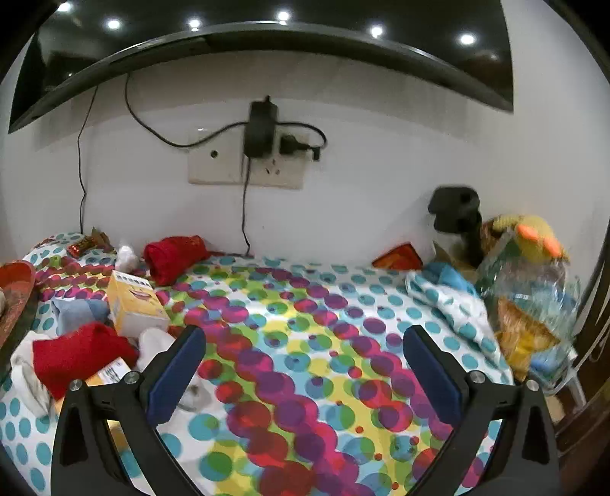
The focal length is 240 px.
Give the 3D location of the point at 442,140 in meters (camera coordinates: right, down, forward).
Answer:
(0.218, -0.186, 0.288)

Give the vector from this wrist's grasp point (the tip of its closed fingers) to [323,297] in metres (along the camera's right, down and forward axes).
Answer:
(0.023, 0.012, 0.165)

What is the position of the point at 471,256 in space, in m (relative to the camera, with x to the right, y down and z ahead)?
(0.299, -0.004, 0.345)

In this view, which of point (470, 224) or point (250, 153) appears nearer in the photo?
point (250, 153)

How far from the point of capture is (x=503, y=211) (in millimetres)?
342

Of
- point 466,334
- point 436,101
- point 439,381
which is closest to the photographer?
point 439,381

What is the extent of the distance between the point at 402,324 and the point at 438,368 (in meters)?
0.204

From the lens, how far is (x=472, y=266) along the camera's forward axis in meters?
0.349

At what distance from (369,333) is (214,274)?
216 millimetres

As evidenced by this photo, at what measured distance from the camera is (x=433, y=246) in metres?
0.372

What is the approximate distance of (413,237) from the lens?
0.365 metres

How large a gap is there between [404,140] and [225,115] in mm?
258

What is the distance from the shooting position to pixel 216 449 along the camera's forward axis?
4.55 inches

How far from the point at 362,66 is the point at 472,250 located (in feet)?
1.108

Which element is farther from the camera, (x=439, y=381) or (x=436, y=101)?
(x=436, y=101)

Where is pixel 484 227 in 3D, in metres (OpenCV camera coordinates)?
(0.339, -0.059, 0.344)

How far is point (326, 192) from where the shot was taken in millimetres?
327

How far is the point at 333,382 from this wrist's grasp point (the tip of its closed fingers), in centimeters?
9.3

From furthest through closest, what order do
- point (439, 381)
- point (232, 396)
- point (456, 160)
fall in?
point (456, 160)
point (232, 396)
point (439, 381)

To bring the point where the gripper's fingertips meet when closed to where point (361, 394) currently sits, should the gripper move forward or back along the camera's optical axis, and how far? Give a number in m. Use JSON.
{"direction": "forward", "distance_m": 0.044}

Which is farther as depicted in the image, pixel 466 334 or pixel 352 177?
pixel 352 177

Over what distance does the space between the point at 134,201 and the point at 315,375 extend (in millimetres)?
380

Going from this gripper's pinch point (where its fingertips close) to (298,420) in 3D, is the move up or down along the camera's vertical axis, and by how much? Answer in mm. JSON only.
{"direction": "down", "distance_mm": 86}

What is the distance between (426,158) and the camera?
0.993 ft

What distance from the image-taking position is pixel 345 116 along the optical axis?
27.7cm

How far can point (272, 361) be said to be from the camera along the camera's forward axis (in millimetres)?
199

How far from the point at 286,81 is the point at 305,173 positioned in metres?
0.138
